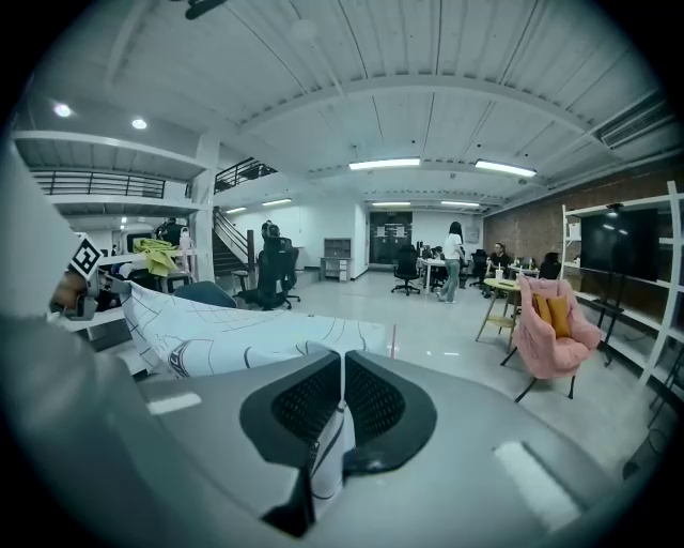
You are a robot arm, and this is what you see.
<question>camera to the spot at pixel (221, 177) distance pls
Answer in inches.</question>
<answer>Measured from the camera, the spot at pixel (221, 177) is 187.4in away.</answer>
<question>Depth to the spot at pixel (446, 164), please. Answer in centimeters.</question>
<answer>Seen from the camera, the spot at pixel (446, 164) lies at a depth of 259.4cm.</answer>
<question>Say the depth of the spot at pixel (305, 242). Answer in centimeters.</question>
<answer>The camera sees the spot at pixel (305, 242) at a depth of 511.8cm.</answer>
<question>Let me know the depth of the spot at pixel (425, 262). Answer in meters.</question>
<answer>Along the camera's viewing axis, the spot at pixel (425, 262) is 3.460m out.</answer>
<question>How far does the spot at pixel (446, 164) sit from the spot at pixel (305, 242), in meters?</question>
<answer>The direct distance between the spot at pixel (305, 242) and the spot at pixel (446, 164) works out to 4.360m.</answer>
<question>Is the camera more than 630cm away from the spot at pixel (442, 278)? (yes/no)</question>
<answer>No.</answer>
